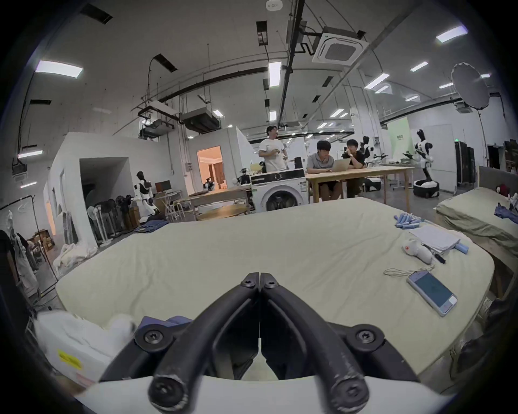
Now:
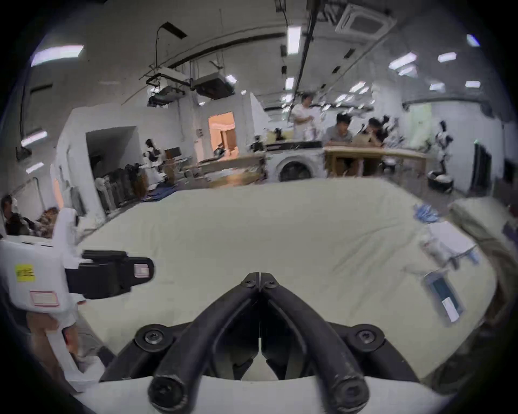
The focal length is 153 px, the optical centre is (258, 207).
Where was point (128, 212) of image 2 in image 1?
[121, 241]
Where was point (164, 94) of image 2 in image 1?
[155, 127]
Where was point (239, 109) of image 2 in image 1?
[226, 143]
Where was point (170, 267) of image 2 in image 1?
[165, 289]
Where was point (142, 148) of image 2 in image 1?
[133, 180]
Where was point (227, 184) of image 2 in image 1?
[217, 216]
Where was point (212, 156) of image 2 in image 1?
[201, 189]
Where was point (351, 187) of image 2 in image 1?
[333, 208]
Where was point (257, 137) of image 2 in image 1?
[244, 170]
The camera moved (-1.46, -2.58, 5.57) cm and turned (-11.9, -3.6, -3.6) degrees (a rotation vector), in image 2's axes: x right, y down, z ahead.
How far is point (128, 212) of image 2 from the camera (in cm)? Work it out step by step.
Match in image 1: (121, 241)
Lens distortion: too large to triangulate
Depth by eye ~ 88.8 cm
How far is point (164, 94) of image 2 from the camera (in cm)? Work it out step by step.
Match in image 1: (155, 127)
Lens distortion: too large to triangulate
Depth by eye ~ 384.8 cm
